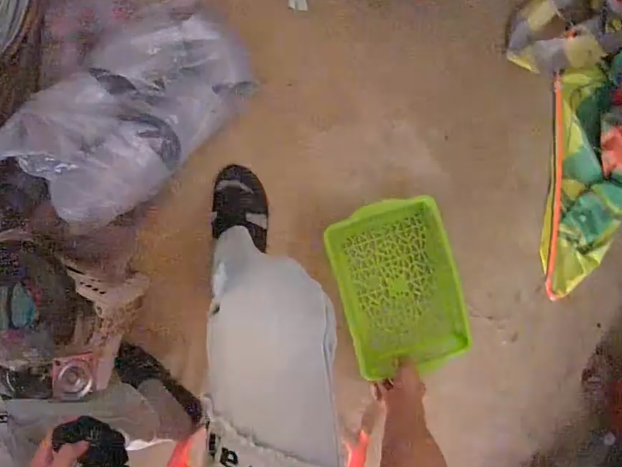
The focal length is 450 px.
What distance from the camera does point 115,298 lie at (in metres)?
0.773

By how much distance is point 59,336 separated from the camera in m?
0.689

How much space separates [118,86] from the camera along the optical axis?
0.634 metres

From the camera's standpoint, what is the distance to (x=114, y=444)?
478 mm

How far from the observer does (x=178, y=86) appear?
687 mm
